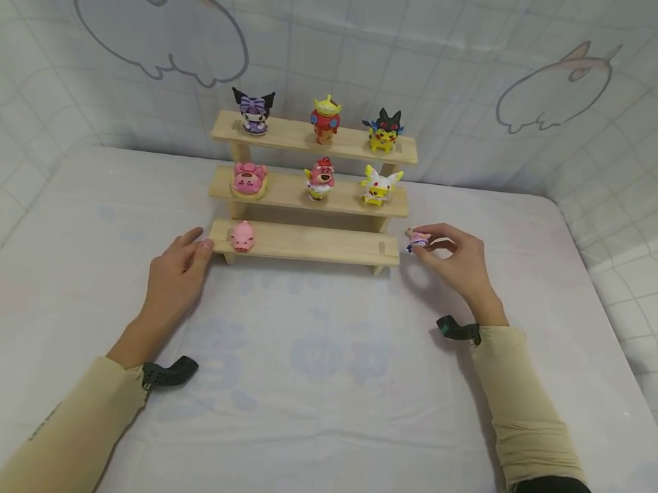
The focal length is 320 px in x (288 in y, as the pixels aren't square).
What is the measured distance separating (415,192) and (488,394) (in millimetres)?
448

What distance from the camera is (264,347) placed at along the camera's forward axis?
467mm

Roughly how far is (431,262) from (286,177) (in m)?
0.270

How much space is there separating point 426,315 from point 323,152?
33.0 centimetres

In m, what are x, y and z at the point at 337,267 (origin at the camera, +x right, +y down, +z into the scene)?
(0.014, 0.040, 0.545)

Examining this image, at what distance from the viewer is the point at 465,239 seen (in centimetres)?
45.9

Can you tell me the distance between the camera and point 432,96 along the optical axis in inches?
19.67

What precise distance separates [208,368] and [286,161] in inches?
16.69

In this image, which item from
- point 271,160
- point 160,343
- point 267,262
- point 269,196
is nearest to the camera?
point 160,343

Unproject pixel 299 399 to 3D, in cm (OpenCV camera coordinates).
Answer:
(-3.9, 22.8, 43.3)

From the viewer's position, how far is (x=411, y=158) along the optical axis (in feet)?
1.547

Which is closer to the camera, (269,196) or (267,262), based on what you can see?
(269,196)

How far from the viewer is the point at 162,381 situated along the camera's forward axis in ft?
1.324

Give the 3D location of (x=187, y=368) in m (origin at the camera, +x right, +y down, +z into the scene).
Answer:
(-0.177, 0.169, 0.418)

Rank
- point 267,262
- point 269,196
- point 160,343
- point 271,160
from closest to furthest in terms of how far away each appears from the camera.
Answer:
point 160,343
point 269,196
point 267,262
point 271,160

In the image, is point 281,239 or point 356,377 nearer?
point 356,377

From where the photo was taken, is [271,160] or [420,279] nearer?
[420,279]

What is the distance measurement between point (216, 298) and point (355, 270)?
0.222m

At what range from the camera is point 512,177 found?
0.699 metres

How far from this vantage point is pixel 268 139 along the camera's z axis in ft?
1.509

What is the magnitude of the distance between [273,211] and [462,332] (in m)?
0.382

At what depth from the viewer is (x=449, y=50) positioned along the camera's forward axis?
432 mm

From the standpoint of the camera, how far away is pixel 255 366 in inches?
17.80
